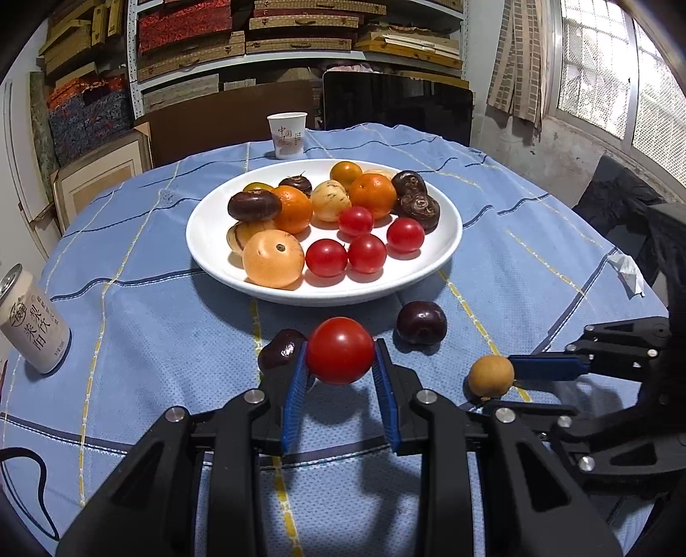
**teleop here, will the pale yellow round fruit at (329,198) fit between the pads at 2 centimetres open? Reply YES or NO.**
NO

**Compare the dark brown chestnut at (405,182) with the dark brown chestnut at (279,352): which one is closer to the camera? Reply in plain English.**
Should be the dark brown chestnut at (279,352).

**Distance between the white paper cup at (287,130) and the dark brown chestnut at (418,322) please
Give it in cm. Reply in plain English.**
Just about 40.5 centimetres.

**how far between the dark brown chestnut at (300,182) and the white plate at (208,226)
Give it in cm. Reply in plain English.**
The distance is about 11.6 centimetres.

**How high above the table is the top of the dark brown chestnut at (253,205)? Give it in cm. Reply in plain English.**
It reaches 6.5 centimetres.

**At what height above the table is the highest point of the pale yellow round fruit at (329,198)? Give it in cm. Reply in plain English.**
It reaches 4.5 centimetres.

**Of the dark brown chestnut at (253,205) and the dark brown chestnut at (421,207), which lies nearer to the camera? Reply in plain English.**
The dark brown chestnut at (253,205), by the look of it.

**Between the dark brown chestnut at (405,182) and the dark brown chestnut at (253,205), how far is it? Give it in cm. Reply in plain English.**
I'd say 16.1 centimetres.

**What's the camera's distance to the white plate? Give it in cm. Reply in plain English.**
Its depth is about 22.6 centimetres.

